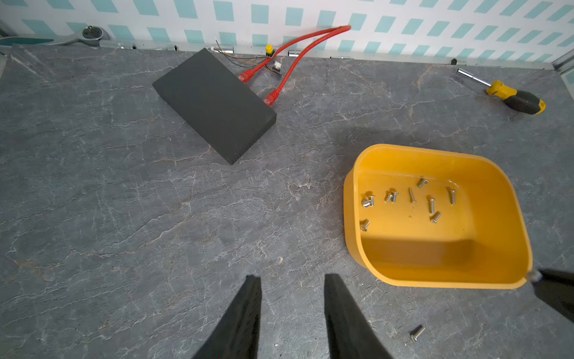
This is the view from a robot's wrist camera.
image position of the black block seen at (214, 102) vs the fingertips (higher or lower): higher
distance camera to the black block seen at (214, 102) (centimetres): 29.6
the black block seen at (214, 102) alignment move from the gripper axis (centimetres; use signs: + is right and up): -11.1, 4.3
